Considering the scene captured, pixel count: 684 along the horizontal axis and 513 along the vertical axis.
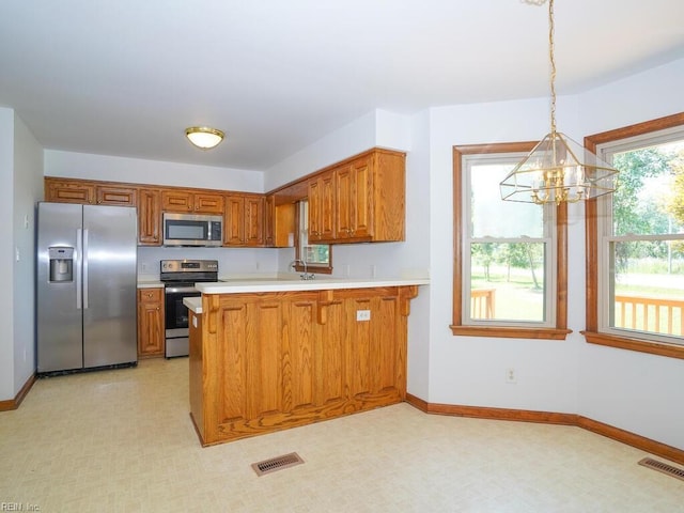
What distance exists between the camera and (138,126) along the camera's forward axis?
391 centimetres

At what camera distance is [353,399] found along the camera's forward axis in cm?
331

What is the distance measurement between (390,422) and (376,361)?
507 mm

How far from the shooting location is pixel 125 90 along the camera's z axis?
3057 millimetres

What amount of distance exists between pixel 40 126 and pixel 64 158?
1.02 metres

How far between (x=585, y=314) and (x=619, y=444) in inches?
34.9

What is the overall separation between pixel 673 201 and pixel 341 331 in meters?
2.43

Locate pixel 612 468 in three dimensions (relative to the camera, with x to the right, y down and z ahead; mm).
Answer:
(1627, 1274, 2457)

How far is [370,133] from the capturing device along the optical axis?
138 inches

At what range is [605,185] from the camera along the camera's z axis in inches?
76.6

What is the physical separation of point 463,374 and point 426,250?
104cm

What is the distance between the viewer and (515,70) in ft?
8.92

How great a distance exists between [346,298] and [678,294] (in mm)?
2222

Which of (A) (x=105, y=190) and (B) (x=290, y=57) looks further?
(A) (x=105, y=190)

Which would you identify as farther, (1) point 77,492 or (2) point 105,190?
(2) point 105,190

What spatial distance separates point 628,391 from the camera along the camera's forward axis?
280cm

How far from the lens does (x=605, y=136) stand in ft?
9.62

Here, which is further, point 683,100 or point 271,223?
point 271,223

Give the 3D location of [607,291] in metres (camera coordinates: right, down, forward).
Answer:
(1.93, 0.25, 2.98)

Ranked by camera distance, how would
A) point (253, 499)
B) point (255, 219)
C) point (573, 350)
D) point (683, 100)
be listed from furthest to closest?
point (255, 219) > point (573, 350) > point (683, 100) > point (253, 499)

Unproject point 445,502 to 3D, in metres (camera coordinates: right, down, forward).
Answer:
(0.53, 1.28, 2.12)

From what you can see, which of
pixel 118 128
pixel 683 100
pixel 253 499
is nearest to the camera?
pixel 253 499

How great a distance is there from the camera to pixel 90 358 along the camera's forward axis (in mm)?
4398
